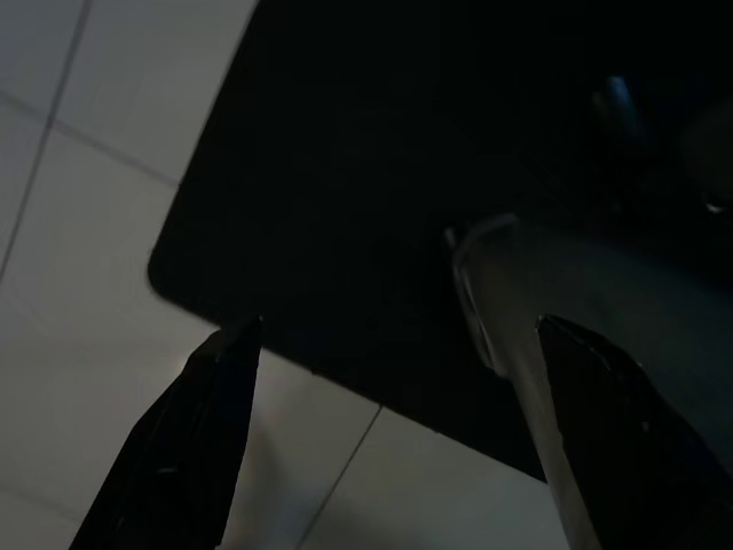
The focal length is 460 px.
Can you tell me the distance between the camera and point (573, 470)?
9.1 centimetres

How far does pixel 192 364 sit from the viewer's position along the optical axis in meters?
0.081

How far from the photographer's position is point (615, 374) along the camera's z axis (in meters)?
0.078

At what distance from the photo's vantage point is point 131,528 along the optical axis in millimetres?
60

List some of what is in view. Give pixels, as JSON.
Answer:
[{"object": "black mat", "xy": [378, 172]}]

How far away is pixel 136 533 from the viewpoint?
6.1 cm

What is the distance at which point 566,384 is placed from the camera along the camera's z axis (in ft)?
0.313

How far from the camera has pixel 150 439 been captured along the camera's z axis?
0.068 metres

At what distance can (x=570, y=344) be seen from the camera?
0.094m
